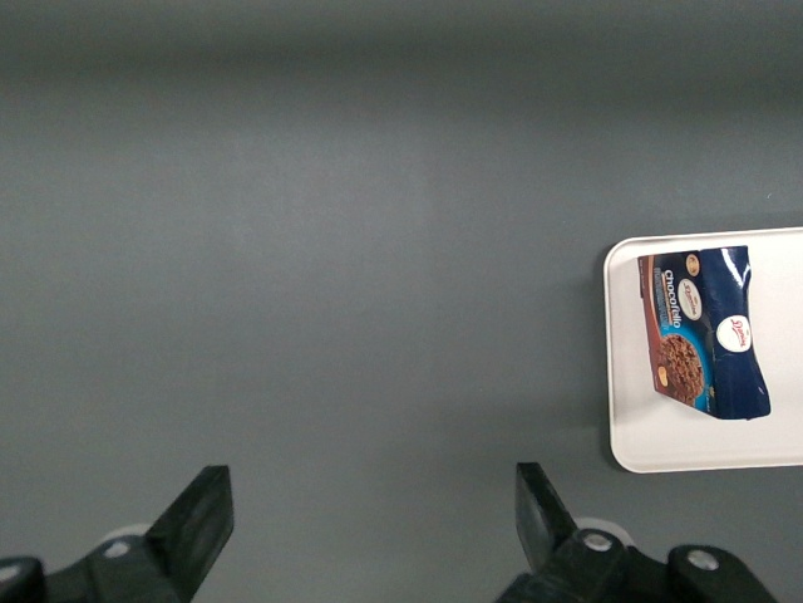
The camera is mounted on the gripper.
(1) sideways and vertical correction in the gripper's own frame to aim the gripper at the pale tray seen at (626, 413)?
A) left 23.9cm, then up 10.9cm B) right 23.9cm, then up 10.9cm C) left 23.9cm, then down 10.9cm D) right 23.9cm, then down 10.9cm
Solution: D
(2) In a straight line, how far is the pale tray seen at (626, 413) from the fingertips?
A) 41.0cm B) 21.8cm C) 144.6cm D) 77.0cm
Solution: A
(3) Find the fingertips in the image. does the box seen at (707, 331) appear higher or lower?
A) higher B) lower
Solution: A
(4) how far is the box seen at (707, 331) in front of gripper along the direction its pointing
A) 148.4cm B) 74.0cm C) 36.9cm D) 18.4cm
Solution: D
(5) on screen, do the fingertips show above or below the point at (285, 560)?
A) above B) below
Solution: A
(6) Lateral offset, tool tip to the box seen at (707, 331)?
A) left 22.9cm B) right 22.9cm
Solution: B
